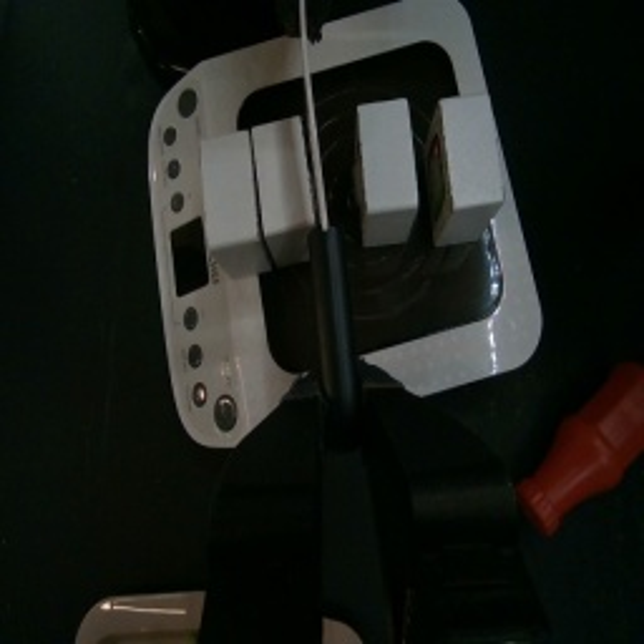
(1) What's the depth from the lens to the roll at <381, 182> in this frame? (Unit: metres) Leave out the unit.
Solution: 0.163
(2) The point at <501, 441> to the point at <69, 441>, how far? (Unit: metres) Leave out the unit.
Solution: 0.239
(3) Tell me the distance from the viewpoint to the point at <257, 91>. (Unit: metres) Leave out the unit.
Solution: 0.213
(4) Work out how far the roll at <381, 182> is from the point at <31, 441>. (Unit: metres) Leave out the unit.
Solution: 0.222
